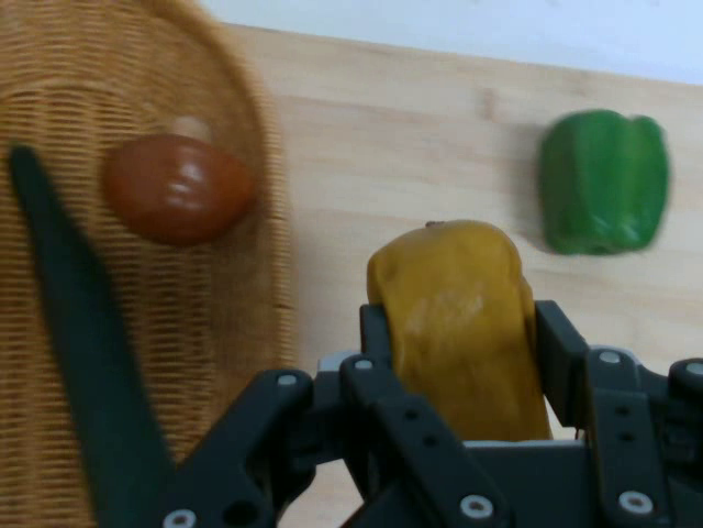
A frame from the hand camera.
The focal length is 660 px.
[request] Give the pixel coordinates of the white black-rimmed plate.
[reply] Not in the image.
[request] Compute the depth of point 557,502 in camera coordinates. [mm] Just the number.
[reply] 104
[request] Estimate the real-world distance between point 567,131 and point 500,200. [mm] Just the number.
[reply] 63
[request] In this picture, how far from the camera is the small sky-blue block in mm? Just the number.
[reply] No small sky-blue block in this image.
[request] Point to the yellow pepper.
[reply] 468,325
[request] Find the green pepper and give the pixel.
[reply] 604,182
